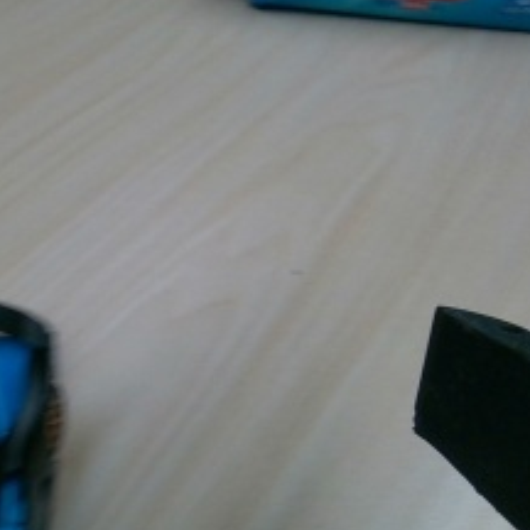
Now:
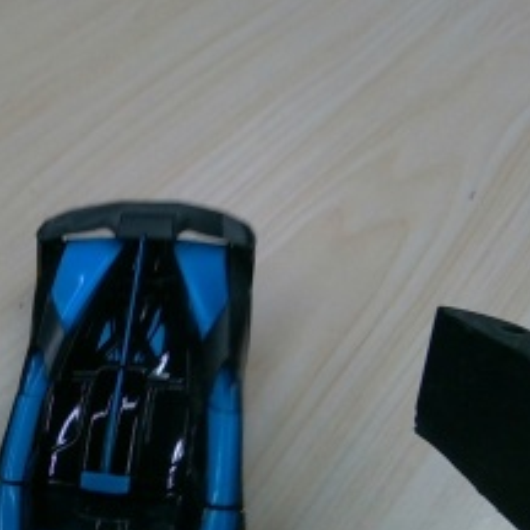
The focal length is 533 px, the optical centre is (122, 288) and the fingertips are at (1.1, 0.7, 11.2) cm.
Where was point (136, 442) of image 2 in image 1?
out of view
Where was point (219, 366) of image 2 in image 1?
[6, 478]
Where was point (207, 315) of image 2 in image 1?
[4, 420]
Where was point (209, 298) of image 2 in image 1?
[9, 401]
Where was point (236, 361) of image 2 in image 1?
[28, 470]
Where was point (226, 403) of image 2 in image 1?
[15, 515]
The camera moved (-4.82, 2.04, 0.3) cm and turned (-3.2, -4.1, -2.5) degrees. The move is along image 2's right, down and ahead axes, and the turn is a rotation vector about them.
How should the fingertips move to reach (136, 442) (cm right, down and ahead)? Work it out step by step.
In image 1: out of view, so can't triangulate
Depth by eye ≈ 12.6 cm
Right of the camera = (x − centre x) × depth / focal length = (136 − 122) × 12.6 / 533 = 0.3 cm
Down from the camera = (y − centre y) × depth / focal length = (442 − 288) × 12.6 / 533 = 3.6 cm
From the fingertips = (right, down, depth) − fingertips = (0.3, 3.6, 12.6) − (1.1, 0.7, 11.2) = (-0.8, 2.9, 1.4) cm
Between the fingers? no
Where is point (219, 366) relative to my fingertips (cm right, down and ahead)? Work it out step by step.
In image 1: (6, 478)
Lens distortion: small
Without the rotation = (6, 478) rotated by (3.2, 4.1, 2.5) degrees = (40, 439)
Parallax in x = 40 − 219 = -179 px
Pixels from centre = 40 − 122 = -82 px
Depth = (focal length × move right − pixels from centre × move ahead) / parallax = (533 × (-4.82) − (-82) × 0.3) / (-179) = (-2569.06 − (-24.6)) / (-179) = -2544.46 / (-179) = 14.2 cm
Right of the camera = (x − centre x) × depth / focal length = (219 − 122) × 14.2 / 533 = 2.6 cm
Down from the camera = (y − centre y) × depth / focal length = (366 − 288) × 14.2 / 533 = 2.1 cm
From the fingertips = (right, down, depth) − fingertips = (2.6, 2.1, 14.2) − (1.1, 0.7, 11.2) = (1.5, 1.4, 3.0) cm
Between the fingers? no
